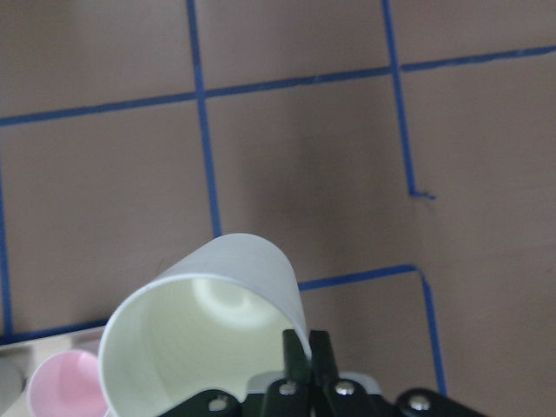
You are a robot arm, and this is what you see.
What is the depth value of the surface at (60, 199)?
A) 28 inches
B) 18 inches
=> B
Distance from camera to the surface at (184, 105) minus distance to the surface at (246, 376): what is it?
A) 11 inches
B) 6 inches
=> A
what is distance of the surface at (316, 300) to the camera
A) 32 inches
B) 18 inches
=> B
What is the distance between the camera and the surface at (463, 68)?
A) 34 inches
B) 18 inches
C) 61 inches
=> B
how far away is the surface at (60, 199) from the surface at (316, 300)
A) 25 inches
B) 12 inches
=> B
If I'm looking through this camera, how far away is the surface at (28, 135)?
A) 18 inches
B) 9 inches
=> A
